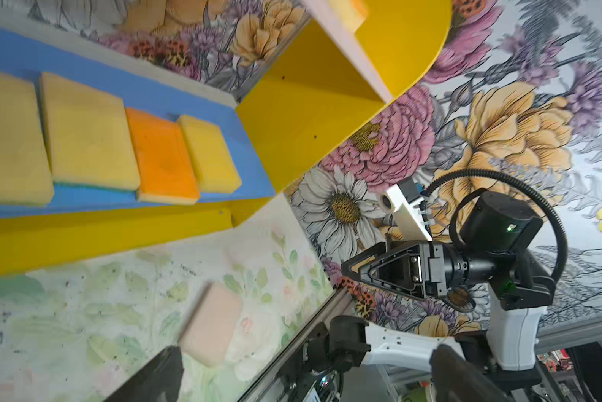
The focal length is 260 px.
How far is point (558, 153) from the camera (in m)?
0.582
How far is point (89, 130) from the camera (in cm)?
26.3
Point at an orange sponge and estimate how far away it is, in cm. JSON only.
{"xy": [169, 184], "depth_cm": 30.9}
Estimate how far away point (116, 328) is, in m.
0.341
